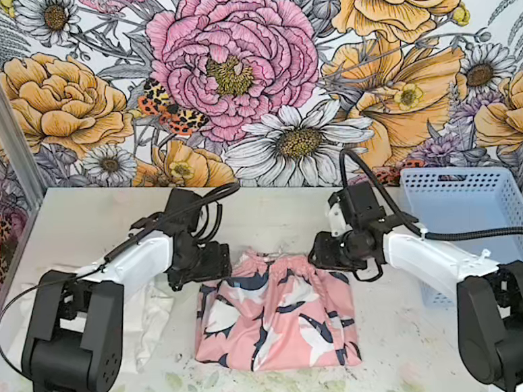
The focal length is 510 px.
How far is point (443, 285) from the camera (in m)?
0.661
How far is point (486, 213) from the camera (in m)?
1.190
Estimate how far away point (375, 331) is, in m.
1.000
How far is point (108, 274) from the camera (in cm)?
60.4
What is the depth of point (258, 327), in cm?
94.2
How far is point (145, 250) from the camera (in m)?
0.675
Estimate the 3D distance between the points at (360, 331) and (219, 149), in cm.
51.9
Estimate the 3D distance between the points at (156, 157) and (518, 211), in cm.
82.3
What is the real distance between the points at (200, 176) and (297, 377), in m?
0.555
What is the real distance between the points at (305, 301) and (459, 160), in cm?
55.2
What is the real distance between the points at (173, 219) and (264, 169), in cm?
45.2
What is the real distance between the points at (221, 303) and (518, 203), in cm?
69.1
